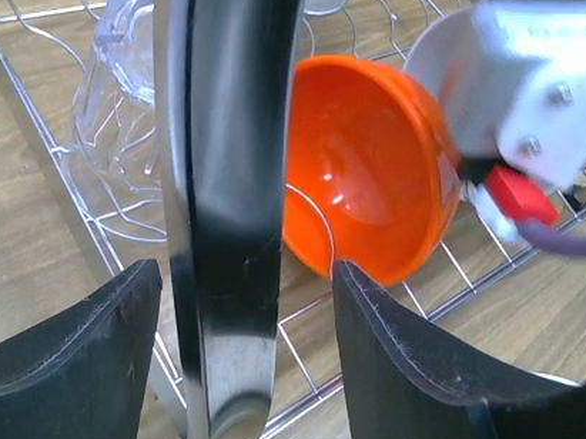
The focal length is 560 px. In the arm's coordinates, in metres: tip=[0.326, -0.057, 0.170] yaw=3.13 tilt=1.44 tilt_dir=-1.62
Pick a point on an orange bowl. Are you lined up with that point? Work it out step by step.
Orange bowl: pixel (371, 197)
Where the gripper would land if lowered vertically: (174, 382)
Error right in the image ~ 0.086 m
Error up in the image ~ 0.091 m
Image right, in the arm's axes = (cos(yaw), sin(yaw)) = (cos(3.13), sin(3.13)) = (-1.000, 0.012)
Image up, in the arm's axes = (-sin(yaw), cos(yaw)) = (-0.012, -1.000)
Move = error right * image right + error up * image up = 0.086 * (-1.000, 0.012) + 0.091 * (-0.012, -1.000) = (-0.087, -0.090) m
Target = tip + move = (0.326, -0.057) + (-0.087, -0.090) = (0.239, -0.147) m
Distance to move = sqrt((-0.087)**2 + (-0.090)**2) = 0.125 m
Lined up (within 0.02 m)? 0.125 >= 0.02, so no
